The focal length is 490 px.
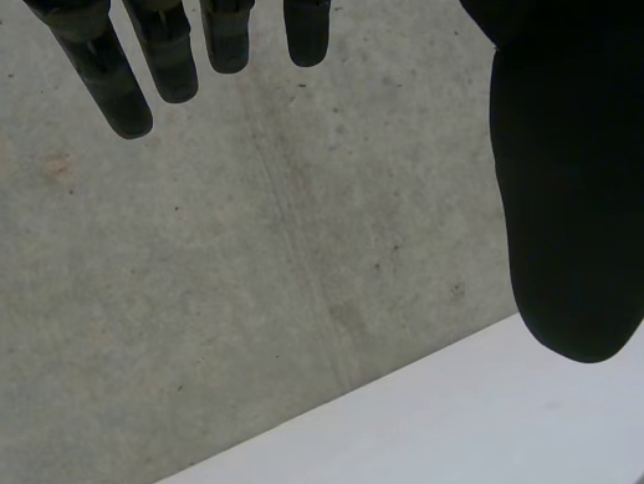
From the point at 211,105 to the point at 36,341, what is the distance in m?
0.360

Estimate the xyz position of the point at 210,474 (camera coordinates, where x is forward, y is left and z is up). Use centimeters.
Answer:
(58.7, 13.5, -28.3)

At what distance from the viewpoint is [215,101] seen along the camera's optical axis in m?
0.640

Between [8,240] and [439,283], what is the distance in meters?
0.571

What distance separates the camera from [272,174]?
2.169ft

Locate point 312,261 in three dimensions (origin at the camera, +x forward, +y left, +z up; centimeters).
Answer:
(67.6, 1.3, -2.8)

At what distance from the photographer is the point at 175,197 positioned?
624 mm

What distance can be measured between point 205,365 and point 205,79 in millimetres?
372

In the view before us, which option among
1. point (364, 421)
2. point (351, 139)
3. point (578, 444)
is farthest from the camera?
point (351, 139)

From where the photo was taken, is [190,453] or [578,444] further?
[190,453]

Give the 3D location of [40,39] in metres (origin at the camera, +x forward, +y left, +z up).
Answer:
(0.580, 0.333, 0.240)

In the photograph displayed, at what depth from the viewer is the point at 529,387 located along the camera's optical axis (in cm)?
52.4

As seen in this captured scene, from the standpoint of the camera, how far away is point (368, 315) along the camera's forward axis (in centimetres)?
69.9

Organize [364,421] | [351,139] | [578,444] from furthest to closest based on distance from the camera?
[351,139]
[364,421]
[578,444]

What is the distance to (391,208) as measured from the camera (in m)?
0.711

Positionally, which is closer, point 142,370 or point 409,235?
point 142,370

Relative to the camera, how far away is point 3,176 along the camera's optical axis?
1.864ft

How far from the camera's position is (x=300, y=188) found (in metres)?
0.672

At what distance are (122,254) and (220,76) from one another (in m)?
0.261

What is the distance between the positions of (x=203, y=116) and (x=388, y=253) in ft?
1.038

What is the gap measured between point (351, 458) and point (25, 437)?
15.23 inches

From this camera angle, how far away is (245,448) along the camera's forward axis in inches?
24.47
